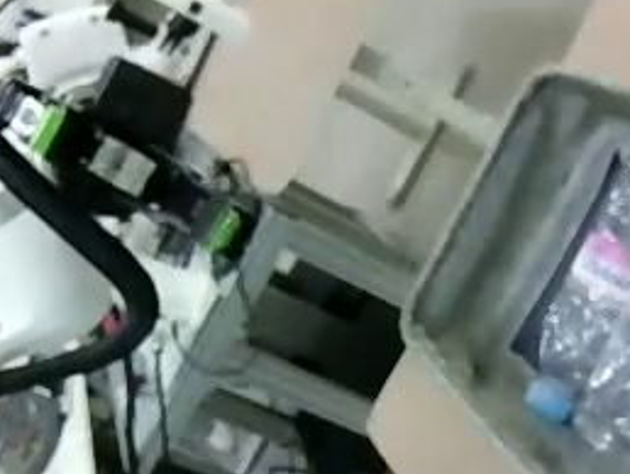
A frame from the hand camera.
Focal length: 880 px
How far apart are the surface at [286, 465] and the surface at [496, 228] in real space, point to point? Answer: Roughly 1.63 metres.
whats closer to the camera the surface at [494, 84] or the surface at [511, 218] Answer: Closer: the surface at [511, 218]
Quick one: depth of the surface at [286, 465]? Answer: 2.21 metres or so.
